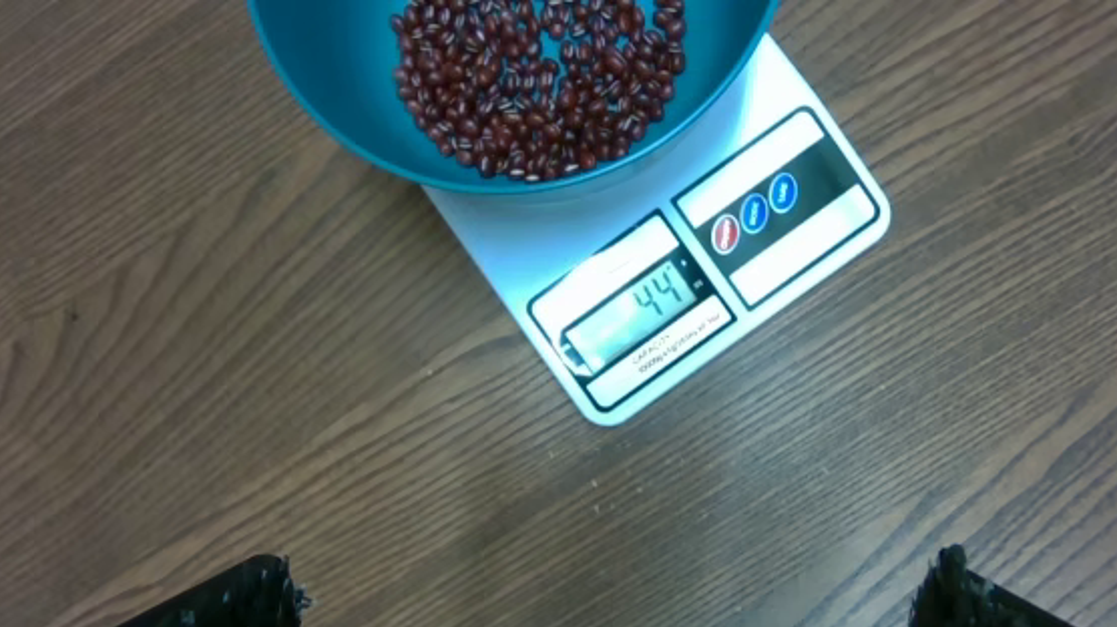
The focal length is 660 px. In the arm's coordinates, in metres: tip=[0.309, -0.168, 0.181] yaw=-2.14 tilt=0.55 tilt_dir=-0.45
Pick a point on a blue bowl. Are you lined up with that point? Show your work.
Blue bowl: pixel (328, 39)
Spot straight below the gripper: (643, 479)
Gap right in the picture ≈ -0.108 m
Gap up in the picture ≈ 0.156 m
Picture right, in the arm's axes = (cos(yaw), sin(yaw)) = (cos(-2.14), sin(-2.14)) = (-0.539, -0.842)
Picture up, in the arm's axes = (-sin(yaw), cos(yaw)) = (0.842, -0.539)
Move = gap right × picture right + gap up × picture up = -0.108 × (-0.539, -0.842) + 0.156 × (0.842, -0.539) = (0.190, 0.007) m
Goal = tip + move = (0.309, -0.168) + (0.190, 0.007) = (0.499, -0.161) m
Distance to move = √(0.190² + 0.007²) = 0.190 m
Lined up (within 0.02 m)? 0.190 ≥ 0.02, so no
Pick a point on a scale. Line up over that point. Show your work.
Scale: pixel (641, 262)
Spot straight below the gripper: (643, 479)
Gap right in the picture ≈ -0.001 m
Gap up in the picture ≈ 0.090 m
Picture right, in the arm's axes = (cos(yaw), sin(yaw)) = (cos(-2.14), sin(-2.14)) = (-0.539, -0.842)
Picture up, in the arm's axes = (-sin(yaw), cos(yaw)) = (0.842, -0.539)
Move = gap right × picture right + gap up × picture up = -0.001 × (-0.539, -0.842) + 0.090 × (0.842, -0.539) = (0.076, -0.048) m
Goal = tip + move = (0.309, -0.168) + (0.076, -0.048) = (0.385, -0.216) m
Distance to move = √(0.076² + (-0.048)²) = 0.090 m
Already lined up (within 0.02 m)? 0.090 ≥ 0.02, so no
